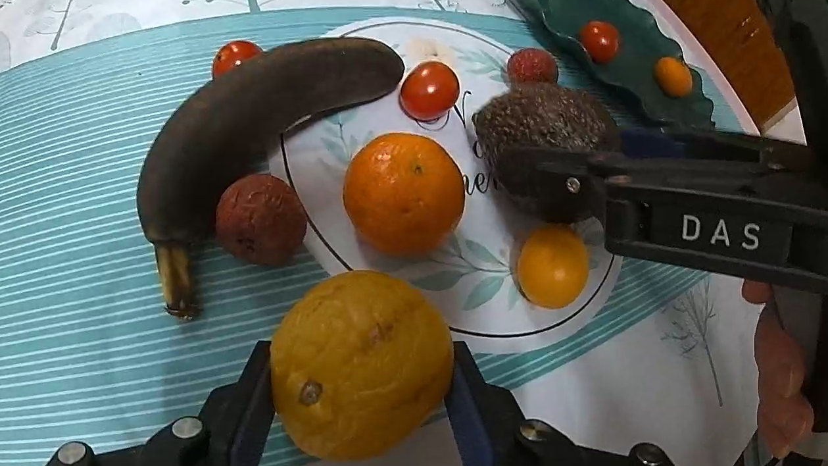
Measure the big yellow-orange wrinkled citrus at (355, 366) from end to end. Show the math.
Physical span ≈ 4.4 cm
Opposite edges: (294, 305), (416, 427)
Span in the image = √((416 - 294)² + (427 - 305)²) = 173 px
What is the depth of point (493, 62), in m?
0.22
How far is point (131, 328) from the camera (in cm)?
12.7
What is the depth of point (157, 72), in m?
0.17
